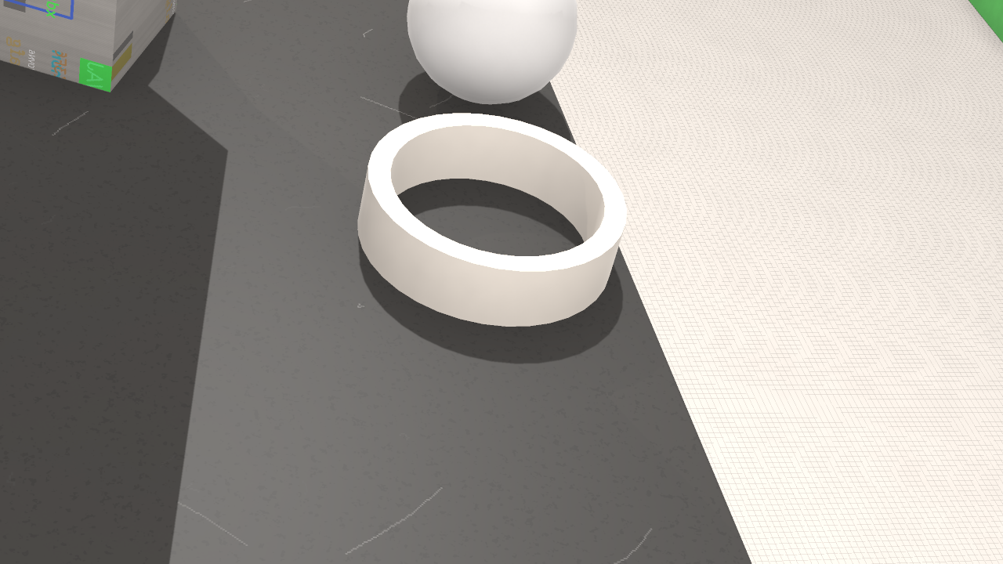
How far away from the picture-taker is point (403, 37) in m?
0.69

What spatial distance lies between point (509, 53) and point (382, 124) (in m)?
0.06

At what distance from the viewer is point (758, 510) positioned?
72.81 inches

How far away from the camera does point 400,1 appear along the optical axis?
71.9 cm

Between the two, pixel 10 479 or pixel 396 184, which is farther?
pixel 396 184

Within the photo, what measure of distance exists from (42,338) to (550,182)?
0.20 meters

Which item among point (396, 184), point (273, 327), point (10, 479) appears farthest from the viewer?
point (396, 184)

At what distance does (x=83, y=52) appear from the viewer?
0.61m

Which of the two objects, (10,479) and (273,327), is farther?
(273,327)

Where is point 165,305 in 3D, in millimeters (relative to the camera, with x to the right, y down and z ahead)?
(-107, 8, 535)

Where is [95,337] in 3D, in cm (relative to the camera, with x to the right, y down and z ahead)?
(-12.6, 1.7, 51.8)

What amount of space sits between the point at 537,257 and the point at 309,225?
0.08 meters

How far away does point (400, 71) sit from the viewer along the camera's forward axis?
67.4 cm

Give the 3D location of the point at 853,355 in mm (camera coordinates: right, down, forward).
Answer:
(443, 92, 2104)

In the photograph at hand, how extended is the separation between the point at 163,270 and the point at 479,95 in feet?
0.51

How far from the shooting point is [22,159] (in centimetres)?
57.9

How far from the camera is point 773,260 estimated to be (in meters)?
2.23

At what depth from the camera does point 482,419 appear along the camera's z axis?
0.52m

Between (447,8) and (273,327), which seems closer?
(273,327)

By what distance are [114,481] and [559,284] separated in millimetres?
164

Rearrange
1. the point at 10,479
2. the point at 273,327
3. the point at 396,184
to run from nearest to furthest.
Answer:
1. the point at 10,479
2. the point at 273,327
3. the point at 396,184

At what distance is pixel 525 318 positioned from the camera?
56.2 centimetres
